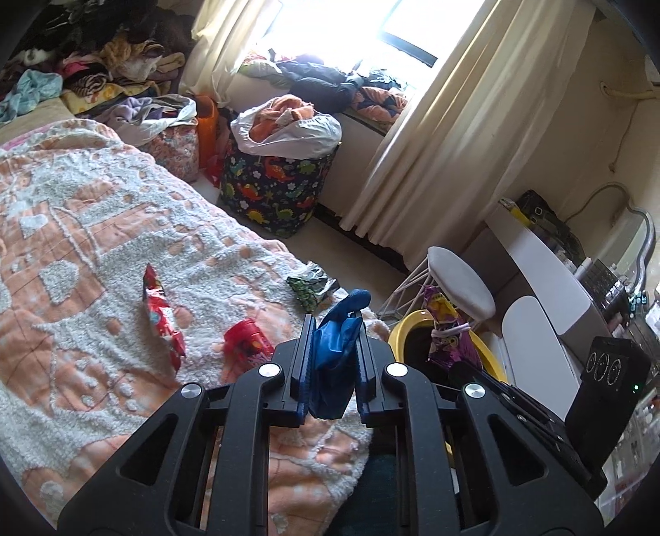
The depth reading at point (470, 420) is 2 inches.
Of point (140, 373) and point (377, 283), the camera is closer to point (140, 373).
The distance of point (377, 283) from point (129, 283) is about 49 inches.
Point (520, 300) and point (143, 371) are 38 inches apart.
